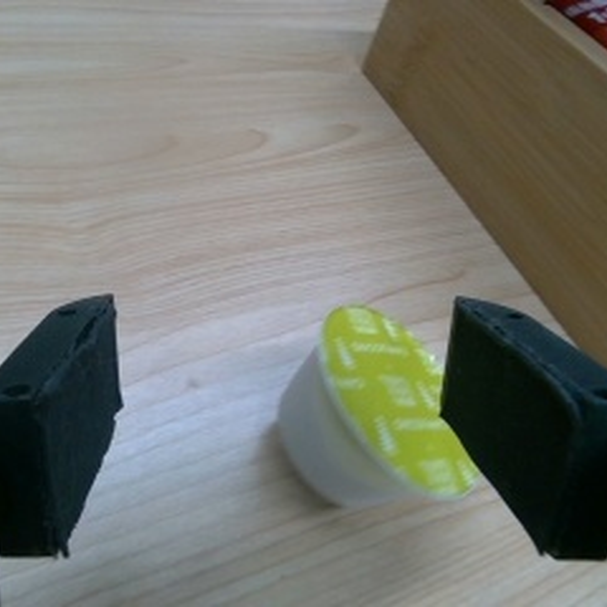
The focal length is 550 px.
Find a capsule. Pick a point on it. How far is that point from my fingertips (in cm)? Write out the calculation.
Where the fingertips would meet: pixel (277, 340), depth ≈ 11.4 cm
Capsule: pixel (378, 408), depth ≈ 12.5 cm
Ahead = object depth - fingertip depth = 12.5 - 11.4 = 1.1 cm
Right of the fingertips ≈ 2.4 cm
Down from the fingertips ≈ 1.6 cm
Total distance = sqrt(ahead^2 + right^2 + down^2) = sqrt(1.1^2 + 2.4^2 + 1.6^2) = 3.1 cm
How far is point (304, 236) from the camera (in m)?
0.214
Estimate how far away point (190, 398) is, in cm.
16.3
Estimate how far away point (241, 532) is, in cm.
14.2
